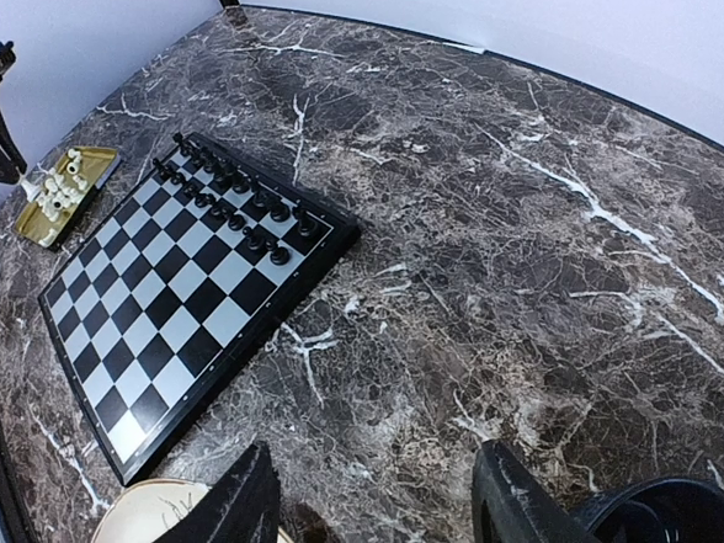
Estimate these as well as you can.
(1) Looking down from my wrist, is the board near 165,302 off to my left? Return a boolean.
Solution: true
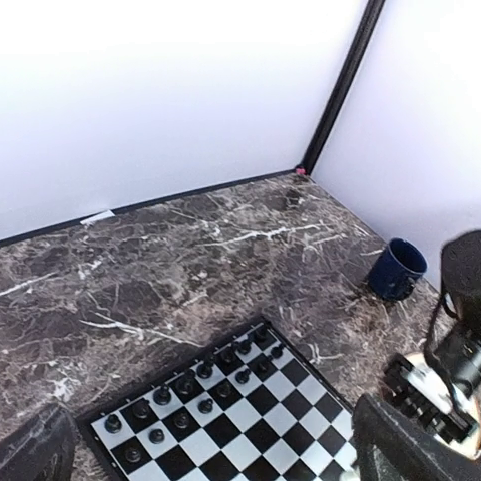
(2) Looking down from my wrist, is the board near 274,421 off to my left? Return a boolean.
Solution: false
